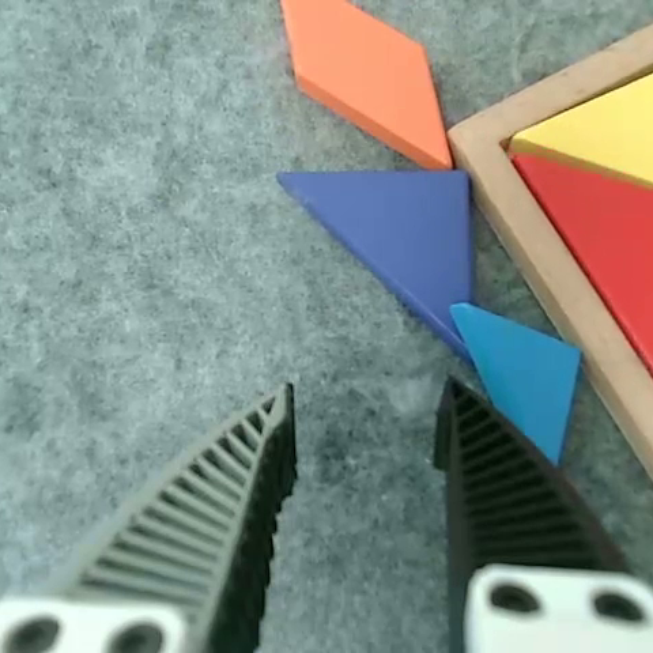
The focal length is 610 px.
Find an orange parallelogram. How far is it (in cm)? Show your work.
Pixel: (369, 75)
Edge pixels: (345, 118), (399, 31)
Size in pixels = √((399 - 345)² + (118 - 31)²) = 102 px
Physical size ≈ 2.7 cm
Depth = focal length × physical size / size in pixels = 610 × 2.7 / 102 = 16.1 cm
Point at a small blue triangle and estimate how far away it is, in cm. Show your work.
Pixel: (518, 374)
Edge pixels: (462, 303), (569, 410)
Size in pixels = √((569 - 462)² + (410 - 303)²) = 151 px
Physical size ≈ 3.4 cm
Depth = focal length × physical size / size in pixels = 610 × 3.4 / 151 = 13.7 cm
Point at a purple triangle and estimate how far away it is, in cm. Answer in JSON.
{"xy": [396, 238], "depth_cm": 14.6}
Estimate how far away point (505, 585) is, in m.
0.075
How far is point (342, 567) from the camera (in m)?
0.139
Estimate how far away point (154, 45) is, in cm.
16.7
